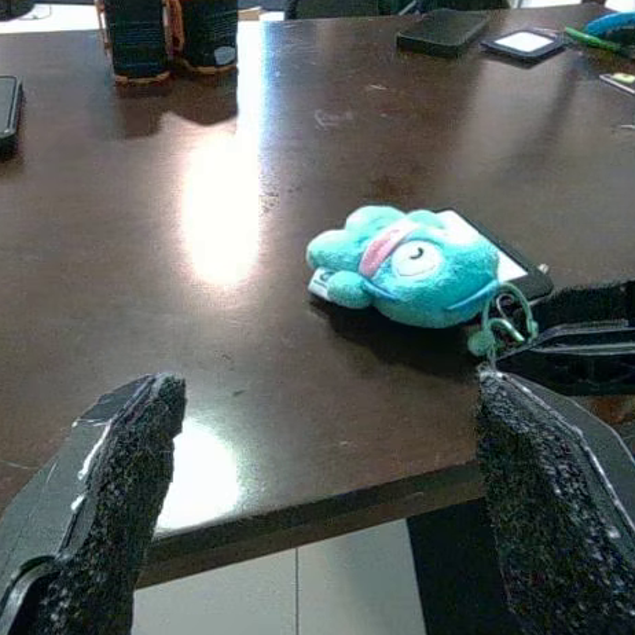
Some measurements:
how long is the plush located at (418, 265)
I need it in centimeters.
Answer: Approx. 9.7 cm.
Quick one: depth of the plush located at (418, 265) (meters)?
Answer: Approx. 0.260 m.
